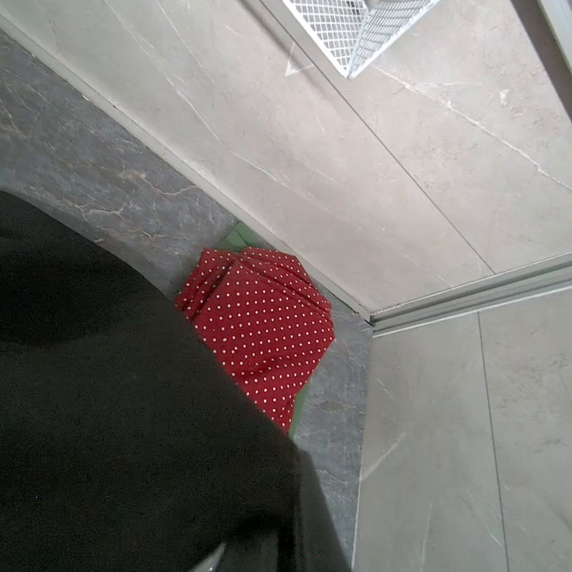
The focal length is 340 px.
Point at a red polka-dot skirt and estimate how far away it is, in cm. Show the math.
Position in the image: (253, 303)
Edges: (212, 249), (309, 377)
Span in the image = sqrt((309 - 212)^2 + (377 - 249)^2) = 161 px
Actual span ≈ 19.7 cm
Distance = focal length * actual span / span in the image = 340 * 19.7 / 161 = 41.6 cm
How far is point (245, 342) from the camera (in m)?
0.408
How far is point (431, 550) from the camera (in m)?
0.468
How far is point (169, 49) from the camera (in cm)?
39.6
